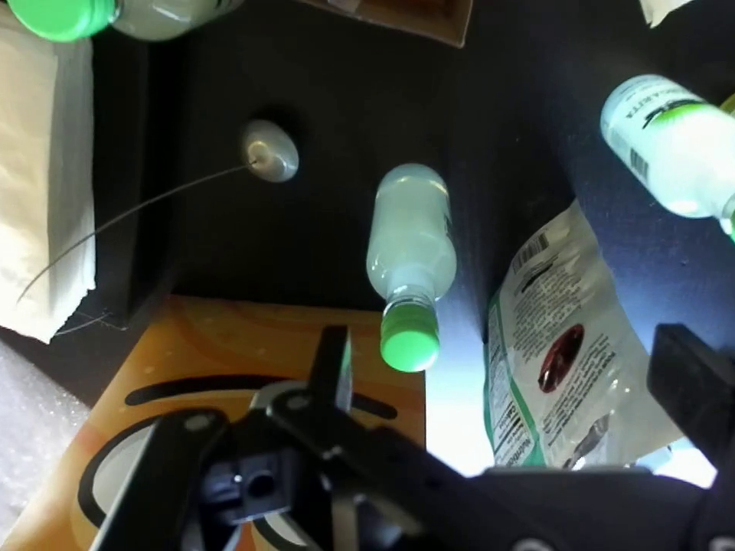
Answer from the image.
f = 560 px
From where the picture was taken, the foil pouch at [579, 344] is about 27 cm away.
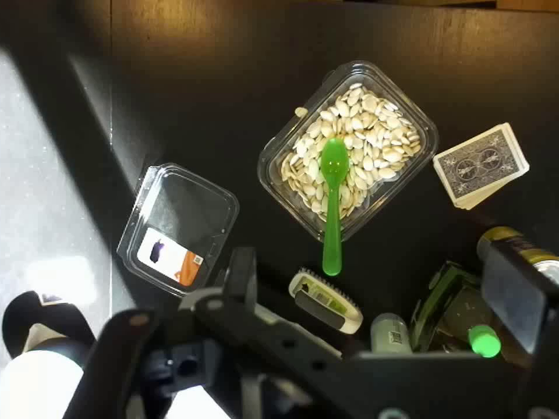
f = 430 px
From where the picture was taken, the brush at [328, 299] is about 55 cm away.
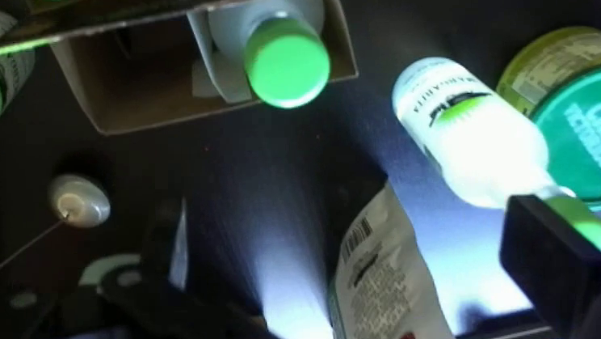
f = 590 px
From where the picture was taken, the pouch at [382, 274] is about 35 cm away.
